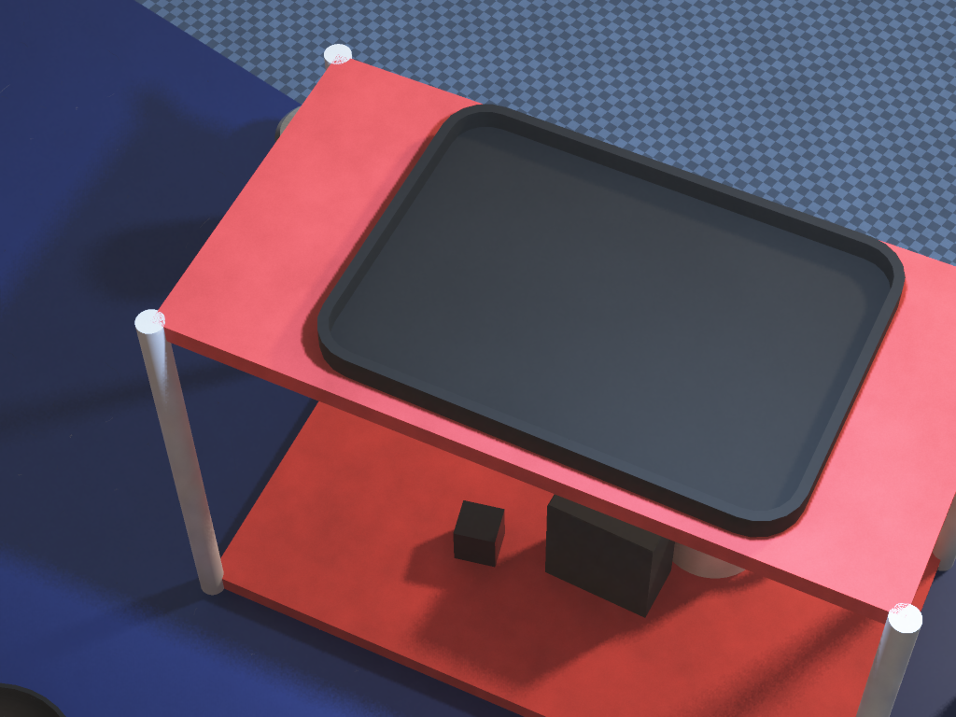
Need depth of the tray @ [616, 316] from the camera. Give it in m.
1.16 m
Need depth of the box @ [606, 555] from the camera. Give it in m.
1.34 m
Need depth of the point at [308, 258] from the camera. Give it in m.
1.19 m
Need depth of the block @ [479, 533] from the camera. Give it in m.
1.38 m
Need depth of the point at [189, 535] from the camera. Give it in m.
1.34 m
Need depth of the point at [745, 594] from the camera. Give it in m.
1.39 m
Need the closer of the point at [352, 587] and the point at [260, 344] to the camera.
the point at [260, 344]
